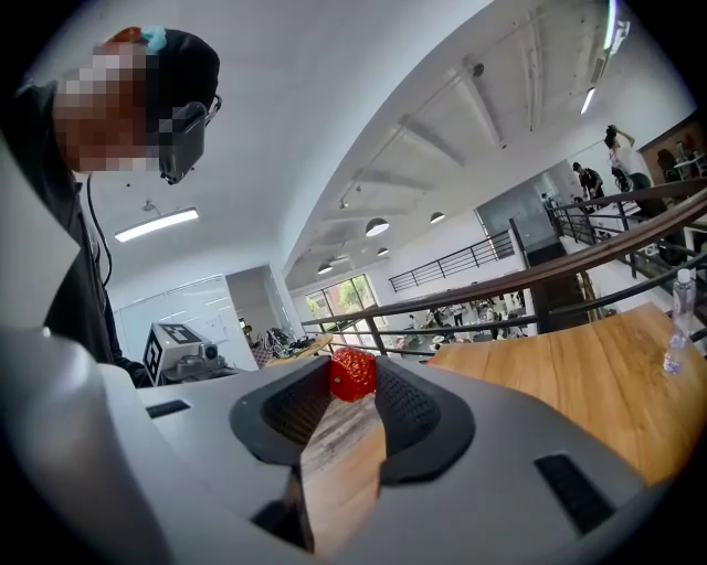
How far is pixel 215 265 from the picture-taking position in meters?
1.973

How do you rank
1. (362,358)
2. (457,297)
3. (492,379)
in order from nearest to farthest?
1. (362,358)
2. (492,379)
3. (457,297)

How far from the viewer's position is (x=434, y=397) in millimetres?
58

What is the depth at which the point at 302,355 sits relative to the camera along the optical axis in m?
1.470

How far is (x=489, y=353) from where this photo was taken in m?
0.499

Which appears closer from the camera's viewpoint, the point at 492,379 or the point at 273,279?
the point at 492,379

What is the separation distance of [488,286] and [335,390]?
0.773 meters

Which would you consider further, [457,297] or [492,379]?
[457,297]

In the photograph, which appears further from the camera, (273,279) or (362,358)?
(273,279)

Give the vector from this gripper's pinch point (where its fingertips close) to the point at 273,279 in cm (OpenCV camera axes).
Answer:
(-125.4, -10.1, 230.3)

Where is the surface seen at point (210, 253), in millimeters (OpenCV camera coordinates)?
(-2092, -429, 1943)

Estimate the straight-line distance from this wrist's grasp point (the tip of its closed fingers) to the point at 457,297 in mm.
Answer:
777

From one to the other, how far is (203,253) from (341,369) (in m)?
2.853

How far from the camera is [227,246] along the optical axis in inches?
81.53

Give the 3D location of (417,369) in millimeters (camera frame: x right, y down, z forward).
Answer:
(36, 50, 87)

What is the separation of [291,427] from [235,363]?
2784mm

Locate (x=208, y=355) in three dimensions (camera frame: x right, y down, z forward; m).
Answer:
(-0.214, 0.106, 0.184)

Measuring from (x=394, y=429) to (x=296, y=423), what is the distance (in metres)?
0.056

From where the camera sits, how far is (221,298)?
2.006 meters

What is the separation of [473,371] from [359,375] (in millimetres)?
598

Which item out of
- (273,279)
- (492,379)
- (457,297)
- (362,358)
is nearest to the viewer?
(362,358)

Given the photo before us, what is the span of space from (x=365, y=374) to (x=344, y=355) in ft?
0.065

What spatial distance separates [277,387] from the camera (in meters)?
0.066

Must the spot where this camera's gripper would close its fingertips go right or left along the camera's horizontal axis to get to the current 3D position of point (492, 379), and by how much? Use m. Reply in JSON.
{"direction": "right", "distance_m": 0.434}

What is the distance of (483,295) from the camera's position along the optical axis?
0.618 metres

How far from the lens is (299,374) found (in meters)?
0.084
